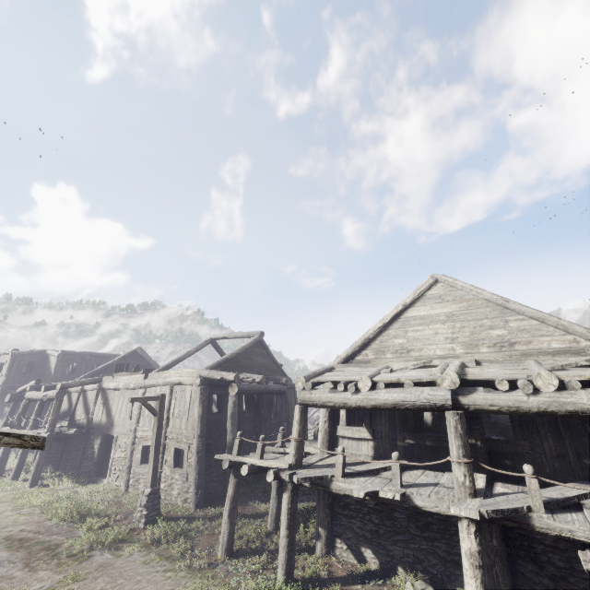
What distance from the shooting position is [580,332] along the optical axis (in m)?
7.96

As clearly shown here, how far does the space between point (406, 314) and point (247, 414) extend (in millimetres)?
11153

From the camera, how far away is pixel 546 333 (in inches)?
331

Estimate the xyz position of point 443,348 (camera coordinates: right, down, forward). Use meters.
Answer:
(4.97, 1.77, 9.84)

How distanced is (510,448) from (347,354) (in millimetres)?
5562

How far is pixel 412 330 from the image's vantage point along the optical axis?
416 inches

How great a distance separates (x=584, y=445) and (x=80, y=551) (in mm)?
14620

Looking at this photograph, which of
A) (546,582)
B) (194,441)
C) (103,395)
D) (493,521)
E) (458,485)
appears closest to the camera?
(493,521)

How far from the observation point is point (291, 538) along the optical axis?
8.25m

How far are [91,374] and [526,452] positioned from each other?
26.9m

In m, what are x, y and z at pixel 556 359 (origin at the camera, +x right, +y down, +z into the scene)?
(7.16, 1.78, 8.08)

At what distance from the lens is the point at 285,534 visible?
325 inches

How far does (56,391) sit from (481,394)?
71.2 feet

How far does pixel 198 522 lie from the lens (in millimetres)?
11328

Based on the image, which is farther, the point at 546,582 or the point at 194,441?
the point at 194,441

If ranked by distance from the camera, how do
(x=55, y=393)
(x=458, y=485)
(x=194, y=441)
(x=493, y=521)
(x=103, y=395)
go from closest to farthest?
(x=493, y=521)
(x=458, y=485)
(x=194, y=441)
(x=55, y=393)
(x=103, y=395)

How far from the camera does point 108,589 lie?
763 cm

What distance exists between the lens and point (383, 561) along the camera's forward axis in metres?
8.63

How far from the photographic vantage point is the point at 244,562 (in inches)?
355

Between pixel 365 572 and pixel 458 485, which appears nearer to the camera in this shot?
pixel 458 485

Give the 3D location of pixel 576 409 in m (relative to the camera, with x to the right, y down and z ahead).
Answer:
(5.70, 2.32, 5.97)

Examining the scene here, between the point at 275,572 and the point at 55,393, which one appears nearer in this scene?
the point at 275,572

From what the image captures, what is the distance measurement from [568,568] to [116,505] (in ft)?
52.4
